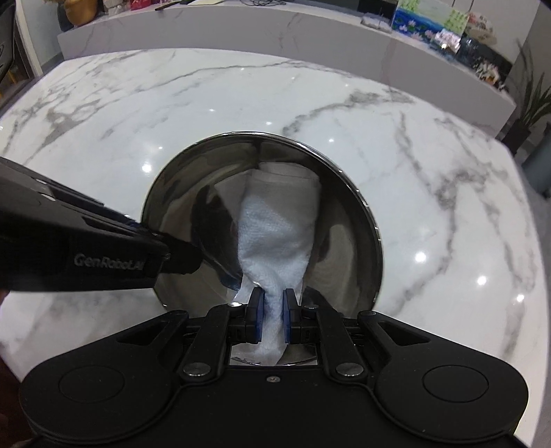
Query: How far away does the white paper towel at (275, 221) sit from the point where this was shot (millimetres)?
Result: 125
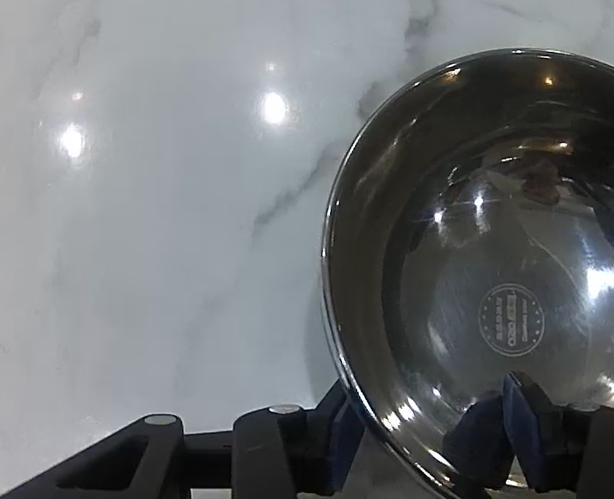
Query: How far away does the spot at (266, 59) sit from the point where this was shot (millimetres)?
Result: 230
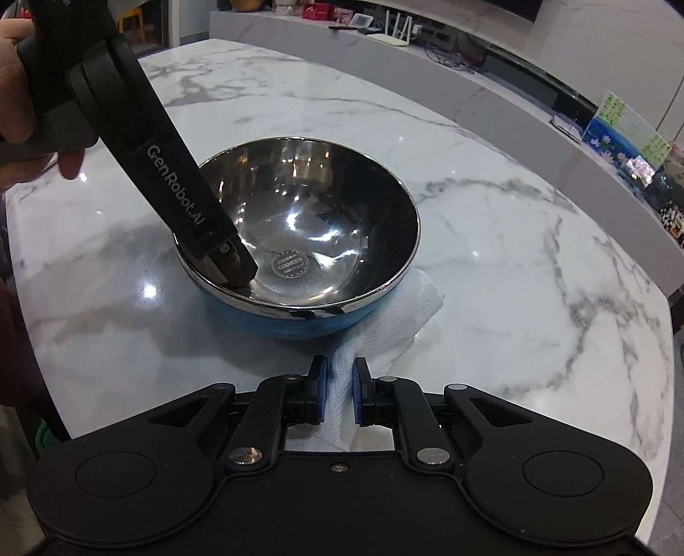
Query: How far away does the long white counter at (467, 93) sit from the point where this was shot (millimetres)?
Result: 1132
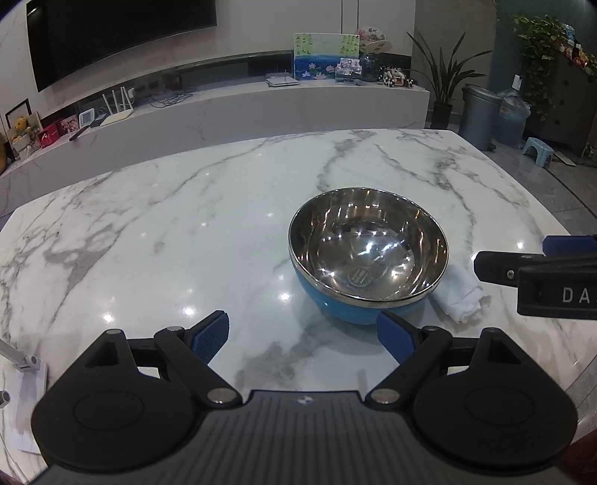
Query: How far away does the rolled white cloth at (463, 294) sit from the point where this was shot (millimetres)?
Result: 225
